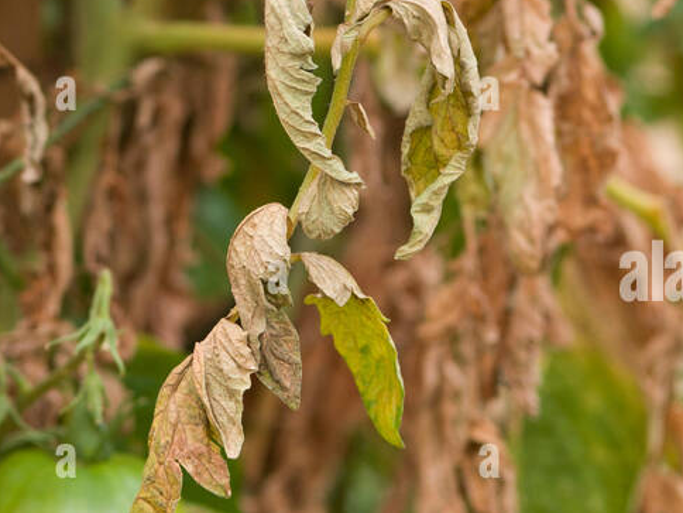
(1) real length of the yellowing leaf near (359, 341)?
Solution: 4.3 centimeters
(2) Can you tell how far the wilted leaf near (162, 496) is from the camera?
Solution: 50.1 centimeters
